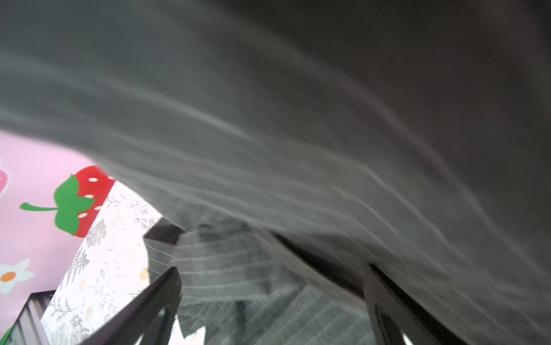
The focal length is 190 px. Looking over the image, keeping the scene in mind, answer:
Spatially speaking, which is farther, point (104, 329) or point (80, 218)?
point (80, 218)

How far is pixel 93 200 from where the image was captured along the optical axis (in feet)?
1.514

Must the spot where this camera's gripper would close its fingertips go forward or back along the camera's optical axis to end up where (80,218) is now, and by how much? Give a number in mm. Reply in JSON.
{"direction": "forward", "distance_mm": 352}

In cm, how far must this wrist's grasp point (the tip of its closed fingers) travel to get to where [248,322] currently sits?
16.8

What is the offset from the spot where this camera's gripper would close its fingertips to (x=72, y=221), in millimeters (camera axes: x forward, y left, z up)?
(341, 451, -62)

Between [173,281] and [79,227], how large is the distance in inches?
21.58

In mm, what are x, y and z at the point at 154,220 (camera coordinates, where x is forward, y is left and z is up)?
(342, 208, -86)

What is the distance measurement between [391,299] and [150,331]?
96 millimetres

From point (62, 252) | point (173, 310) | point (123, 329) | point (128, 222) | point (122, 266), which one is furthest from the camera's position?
point (62, 252)

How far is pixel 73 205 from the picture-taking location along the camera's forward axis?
432 mm

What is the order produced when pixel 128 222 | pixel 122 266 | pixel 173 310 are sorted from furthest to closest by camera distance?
pixel 128 222, pixel 122 266, pixel 173 310

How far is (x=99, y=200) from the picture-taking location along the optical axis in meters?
0.471

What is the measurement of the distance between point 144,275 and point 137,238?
0.065 metres

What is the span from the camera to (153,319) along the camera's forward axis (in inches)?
2.99

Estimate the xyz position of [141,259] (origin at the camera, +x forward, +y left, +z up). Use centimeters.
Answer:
(32.4, 22.0, -14.4)

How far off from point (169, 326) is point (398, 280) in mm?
113

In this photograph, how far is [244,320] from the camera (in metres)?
0.219

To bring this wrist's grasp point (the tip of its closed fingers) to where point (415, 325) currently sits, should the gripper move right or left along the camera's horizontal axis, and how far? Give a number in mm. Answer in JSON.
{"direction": "right", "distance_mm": 47}

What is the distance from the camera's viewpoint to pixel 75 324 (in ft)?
1.098

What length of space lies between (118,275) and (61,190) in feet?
0.775

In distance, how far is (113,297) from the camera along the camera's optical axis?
321 mm

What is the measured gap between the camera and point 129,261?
1.094ft

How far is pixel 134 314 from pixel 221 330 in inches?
8.25

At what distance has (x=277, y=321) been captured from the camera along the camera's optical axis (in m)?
0.207

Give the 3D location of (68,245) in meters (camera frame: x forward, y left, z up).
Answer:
(0.440, 0.467, -0.165)

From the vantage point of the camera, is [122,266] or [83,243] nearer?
[122,266]

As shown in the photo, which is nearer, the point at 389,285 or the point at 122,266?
the point at 389,285
